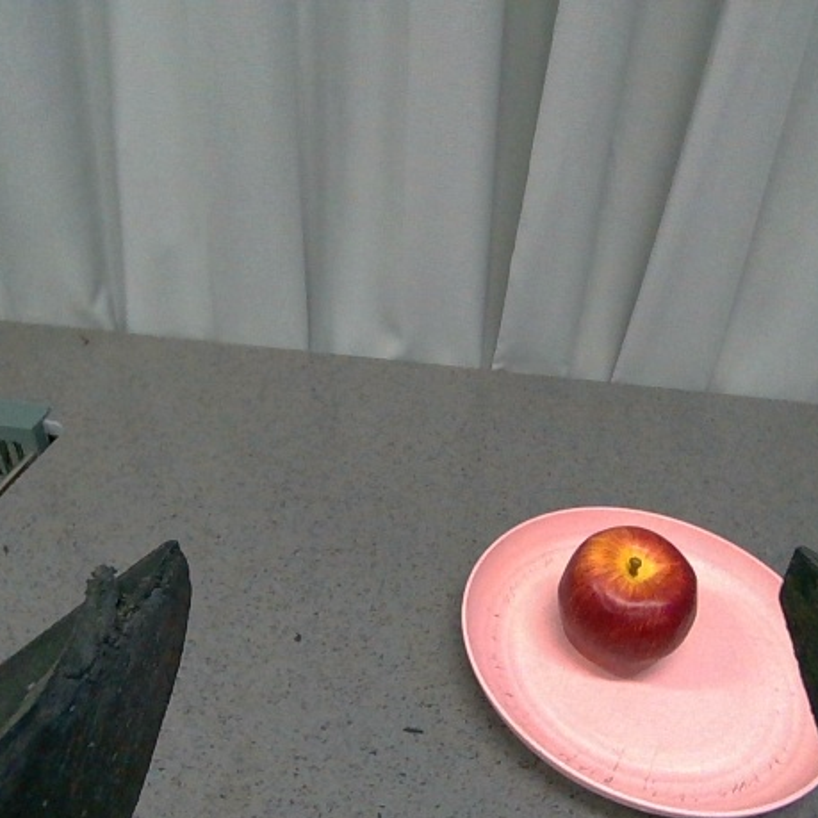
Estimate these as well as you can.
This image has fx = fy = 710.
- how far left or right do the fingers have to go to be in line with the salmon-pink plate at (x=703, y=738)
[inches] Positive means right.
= +6.0
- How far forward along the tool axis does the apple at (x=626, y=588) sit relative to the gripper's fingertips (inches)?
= 8.8
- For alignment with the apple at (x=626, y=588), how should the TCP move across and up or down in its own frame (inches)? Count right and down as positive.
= [+4.3, +8.0]
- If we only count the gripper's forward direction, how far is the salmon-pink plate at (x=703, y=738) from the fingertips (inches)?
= 7.0
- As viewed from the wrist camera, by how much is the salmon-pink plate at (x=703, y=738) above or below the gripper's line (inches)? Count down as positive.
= +10.9
